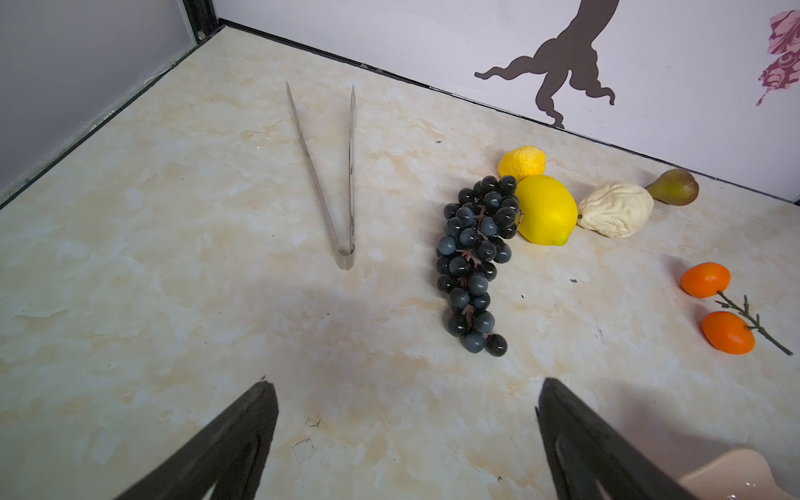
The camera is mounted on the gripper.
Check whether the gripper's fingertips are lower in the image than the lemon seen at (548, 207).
yes
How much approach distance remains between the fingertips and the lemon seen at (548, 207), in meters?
~0.212m
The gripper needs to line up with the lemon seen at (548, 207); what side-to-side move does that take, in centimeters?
right by 15.4cm
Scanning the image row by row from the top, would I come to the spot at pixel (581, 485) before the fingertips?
no
